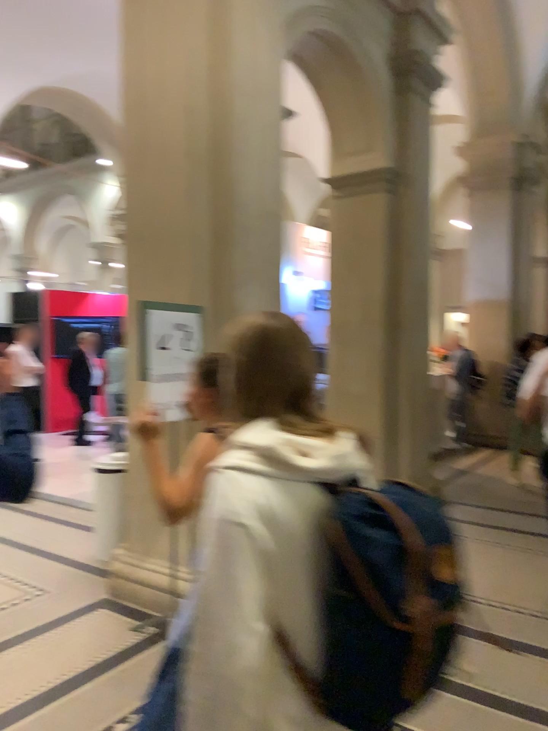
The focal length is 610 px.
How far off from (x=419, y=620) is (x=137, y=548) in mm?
3095

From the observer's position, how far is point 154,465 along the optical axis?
194 centimetres

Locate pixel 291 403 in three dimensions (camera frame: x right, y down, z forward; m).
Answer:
(0.03, 0.08, 1.18)

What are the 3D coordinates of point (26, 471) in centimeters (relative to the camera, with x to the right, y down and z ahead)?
(-62, 27, 150)

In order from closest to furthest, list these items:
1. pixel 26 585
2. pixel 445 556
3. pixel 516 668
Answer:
1. pixel 445 556
2. pixel 516 668
3. pixel 26 585

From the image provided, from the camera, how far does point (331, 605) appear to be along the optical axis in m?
1.04

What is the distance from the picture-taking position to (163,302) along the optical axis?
3.29m

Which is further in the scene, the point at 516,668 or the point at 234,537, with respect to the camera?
the point at 516,668

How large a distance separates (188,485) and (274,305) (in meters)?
2.17

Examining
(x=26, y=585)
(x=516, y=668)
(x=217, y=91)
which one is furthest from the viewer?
(x=26, y=585)

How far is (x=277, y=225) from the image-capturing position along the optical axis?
3945 millimetres

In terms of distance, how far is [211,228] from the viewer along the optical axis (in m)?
3.60

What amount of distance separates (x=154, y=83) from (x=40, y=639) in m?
3.21

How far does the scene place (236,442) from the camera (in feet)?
3.70

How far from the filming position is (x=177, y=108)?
355 centimetres

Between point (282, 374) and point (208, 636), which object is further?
point (282, 374)

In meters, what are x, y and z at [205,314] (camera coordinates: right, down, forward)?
(-0.41, -0.29, 3.56)

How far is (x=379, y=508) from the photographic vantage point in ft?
3.34

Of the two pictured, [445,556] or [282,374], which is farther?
[282,374]

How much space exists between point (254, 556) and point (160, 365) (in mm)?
2188

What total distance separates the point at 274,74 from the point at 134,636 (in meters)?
3.46

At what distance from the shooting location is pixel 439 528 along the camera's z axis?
1.02 m

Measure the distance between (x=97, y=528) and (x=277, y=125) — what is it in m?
3.09
